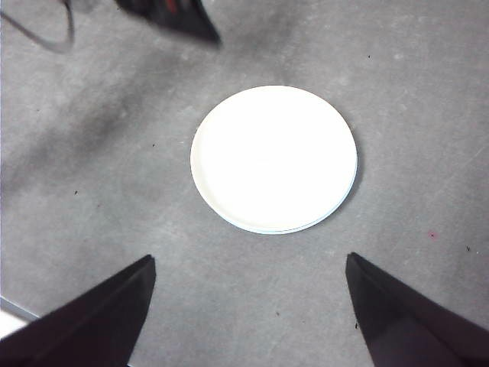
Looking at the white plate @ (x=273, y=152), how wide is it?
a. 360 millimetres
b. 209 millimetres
b
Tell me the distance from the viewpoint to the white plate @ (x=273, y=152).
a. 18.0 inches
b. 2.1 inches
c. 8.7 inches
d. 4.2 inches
a
